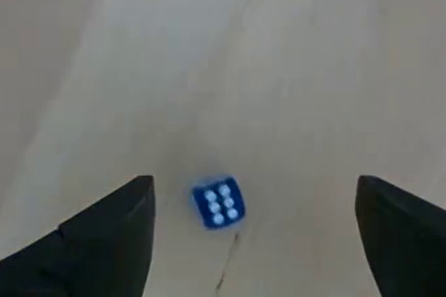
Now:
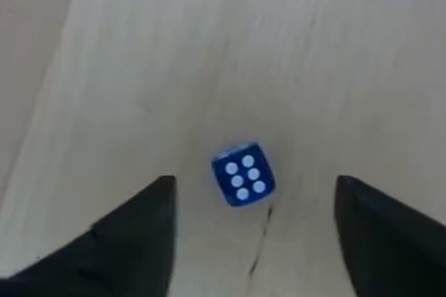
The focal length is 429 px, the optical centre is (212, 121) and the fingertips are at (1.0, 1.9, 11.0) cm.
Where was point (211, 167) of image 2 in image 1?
[191, 193]
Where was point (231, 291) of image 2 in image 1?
out of view
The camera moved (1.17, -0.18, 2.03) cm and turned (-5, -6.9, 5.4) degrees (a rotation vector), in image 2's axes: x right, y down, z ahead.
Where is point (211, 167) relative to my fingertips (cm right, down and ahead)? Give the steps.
Same point in image 1: (191, 193)
Lens distortion: small
Corrected for the turn = (191, 193) rotated by (5, 6.9, -5.4) degrees = (248, 154)
Parallax in x = 248 − 211 = 37 px
Pixels from centre = 248 − 212 = 36 px
Depth = (focal length × move right − pixels from centre × move ahead) ÷ parallax = (429 × 1.17 − 36 × 2.03) ÷ 37 = (501.93 − 73.08) ÷ 37 = 428.85 ÷ 37 = 11.6 cm
Right of the camera = (x − centre x) × depth ÷ focal length = (211 − 212) × 11.6 ÷ 429 = 0.0 cm
Down from the camera = (y − centre y) × depth ÷ focal length = (167 − 121) × 11.6 ÷ 429 = 1.2 cm
Offset = (right, down, depth) − fingertips = (0.0, 1.2, 11.6) − (1.0, 1.9, 11.0) = (-1.0, -0.7, 0.6) cm
Between the fingers? maybe
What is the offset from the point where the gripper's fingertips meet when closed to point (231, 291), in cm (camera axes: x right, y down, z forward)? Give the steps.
Same point in image 1: out of view, so can't triangulate
Estimated depth ≈ 12.6 cm
Right of the camera = (x − centre x) × depth ÷ focal length = (231 − 212) × 12.6 ÷ 429 = 0.6 cm
Down from the camera = (y − centre y) × depth ÷ focal length = (291 − 121) × 12.6 ÷ 429 = 5.0 cm
Offset = (right, down, depth) − fingertips = (0.6, 5.0, 12.6) − (1.0, 1.9, 11.0) = (-0.4, 3.1, 1.6) cm
Between the fingers? no
